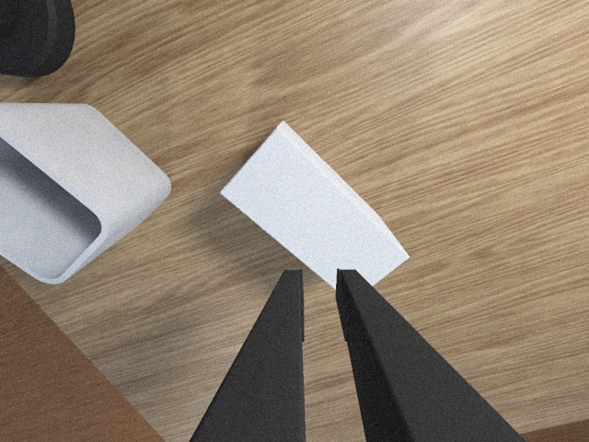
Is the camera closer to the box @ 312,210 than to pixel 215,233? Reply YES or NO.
YES
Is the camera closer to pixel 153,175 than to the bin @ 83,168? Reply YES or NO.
NO
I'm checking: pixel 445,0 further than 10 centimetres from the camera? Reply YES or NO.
YES
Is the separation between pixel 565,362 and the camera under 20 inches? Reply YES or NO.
YES
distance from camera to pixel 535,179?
about 24.3 centimetres
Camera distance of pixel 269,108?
about 22.3 centimetres
